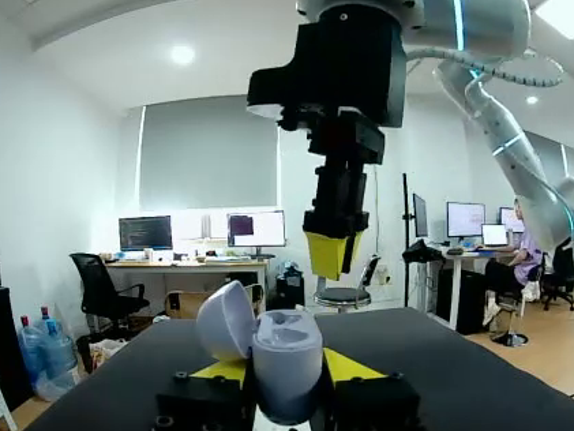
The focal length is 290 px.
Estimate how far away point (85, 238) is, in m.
2.237
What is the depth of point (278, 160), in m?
2.910
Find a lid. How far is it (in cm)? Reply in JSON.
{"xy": [227, 322], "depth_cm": 9.8}
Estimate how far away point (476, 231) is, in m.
2.540
